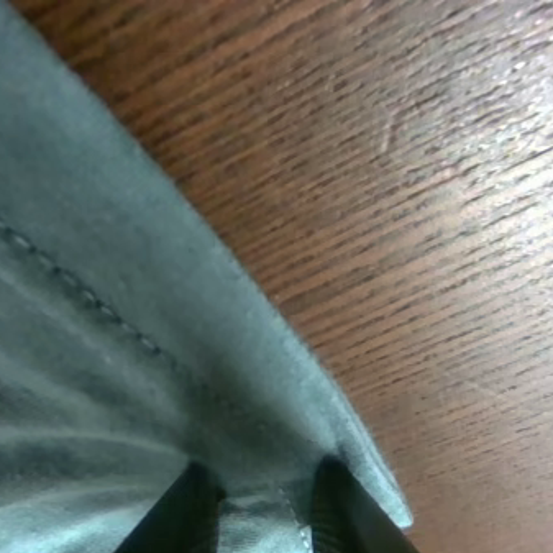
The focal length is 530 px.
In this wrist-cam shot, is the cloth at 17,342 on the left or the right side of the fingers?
To center on the cloth at 17,342, the arm must translate left.
